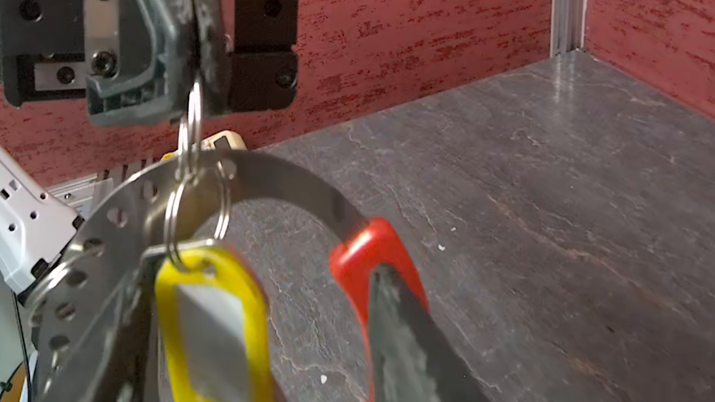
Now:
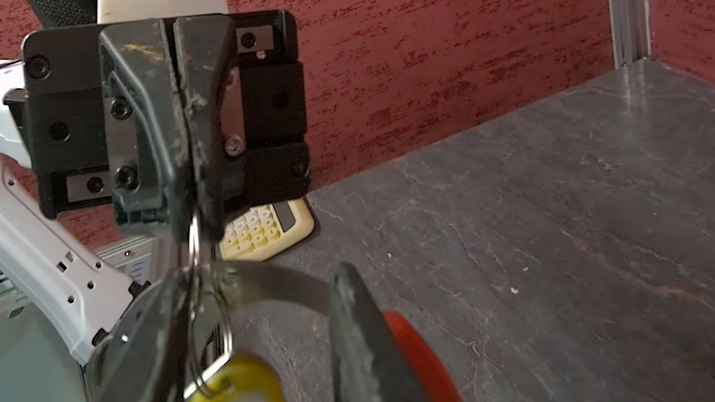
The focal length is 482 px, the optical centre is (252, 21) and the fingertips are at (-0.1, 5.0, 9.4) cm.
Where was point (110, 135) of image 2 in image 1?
[88, 17]
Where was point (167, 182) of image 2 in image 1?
[166, 43]
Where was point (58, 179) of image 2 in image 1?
[25, 64]
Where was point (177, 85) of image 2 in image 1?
out of view
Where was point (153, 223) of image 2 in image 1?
[136, 105]
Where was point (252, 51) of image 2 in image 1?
out of view
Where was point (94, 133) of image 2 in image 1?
[69, 17]
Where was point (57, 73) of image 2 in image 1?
out of view
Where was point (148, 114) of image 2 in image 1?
out of view
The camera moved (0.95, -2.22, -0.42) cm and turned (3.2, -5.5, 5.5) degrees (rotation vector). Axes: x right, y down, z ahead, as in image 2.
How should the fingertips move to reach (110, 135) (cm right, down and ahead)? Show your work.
In image 1: (88, 17)
Lens distortion: small, but non-square pixels can throw off triangulation
Depth by eye ≈ 16.1 cm
Right of the camera ≈ -4.8 cm
Down from the camera ≈ 3.6 cm
From the fingertips = (right, down, depth) - fingertips = (-4.8, 3.6, 16.1) - (-0.1, 5.0, 9.4) = (-4.7, -1.4, 6.7) cm
Is that point where the fingertips would close? no
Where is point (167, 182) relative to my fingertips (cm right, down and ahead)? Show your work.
In image 1: (166, 43)
Lens distortion: small, but non-square pixels can throw off triangulation
Depth by eye ≈ 10.1 cm
Right of the camera ≈ -1.8 cm
Down from the camera ≈ 3.2 cm
From the fingertips = (right, down, depth) - fingertips = (-1.8, 3.2, 10.1) - (-0.1, 5.0, 9.4) = (-1.7, -1.8, 0.7) cm
Is that point where the fingertips would close? maybe
